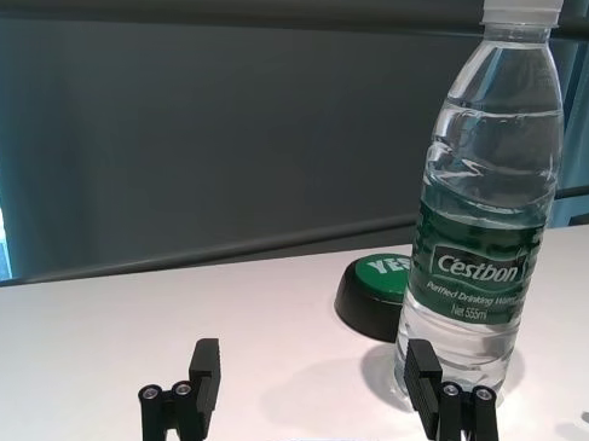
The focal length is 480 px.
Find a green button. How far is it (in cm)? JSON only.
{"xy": [382, 272], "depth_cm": 34.4}
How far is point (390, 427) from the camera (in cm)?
25.7
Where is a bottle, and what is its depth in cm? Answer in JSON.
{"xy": [495, 149], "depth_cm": 20.6}
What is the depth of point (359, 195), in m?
0.97
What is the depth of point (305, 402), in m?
0.27
